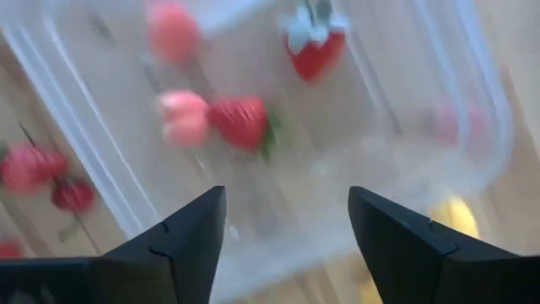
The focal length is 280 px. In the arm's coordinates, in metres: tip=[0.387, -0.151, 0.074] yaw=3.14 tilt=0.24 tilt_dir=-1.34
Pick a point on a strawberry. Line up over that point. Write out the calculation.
Strawberry: pixel (237, 114)
Where the gripper would land: (291, 164)
Error right in the image ≈ -0.034 m
Error up in the image ≈ 0.034 m
Image right, in the arm's axes = (cos(yaw), sin(yaw)) = (cos(3.14), sin(3.14)) = (-1.000, 0.002)
Image up, in the arm's axes = (-sin(yaw), cos(yaw)) = (-0.002, -1.000)
Move = error right * image right + error up * image up = -0.034 * (-1.000, 0.002) + 0.034 * (-0.002, -1.000) = (0.034, -0.034) m
New position = tip + move = (0.387, -0.151) + (0.034, -0.034) = (0.421, -0.185) m
Length of the move = sqrt(0.034^2 + (-0.034)^2) = 0.048 m
Lined up to begin with (within 0.02 m)? 0.048 >= 0.02, so no
